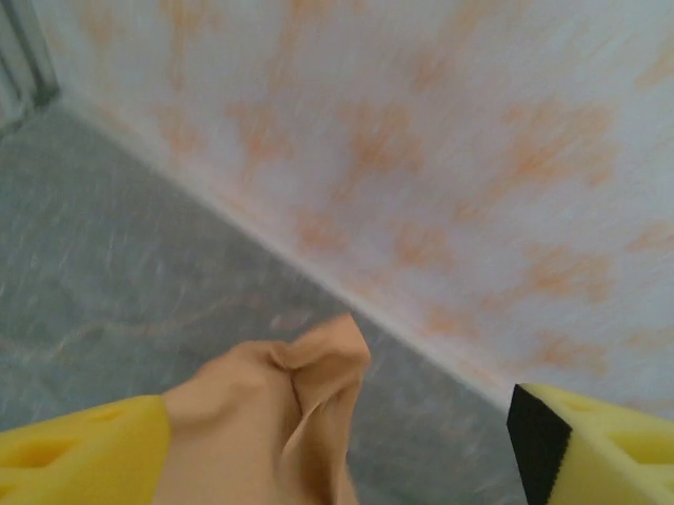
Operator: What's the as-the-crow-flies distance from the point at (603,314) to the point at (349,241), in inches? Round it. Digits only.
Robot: 7
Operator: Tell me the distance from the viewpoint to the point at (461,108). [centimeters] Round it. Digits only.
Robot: 20
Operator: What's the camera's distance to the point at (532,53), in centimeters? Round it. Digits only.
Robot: 17
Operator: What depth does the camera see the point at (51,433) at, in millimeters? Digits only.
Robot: 71
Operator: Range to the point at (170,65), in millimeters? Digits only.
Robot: 286
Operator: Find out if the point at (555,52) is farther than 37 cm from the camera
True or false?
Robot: False.
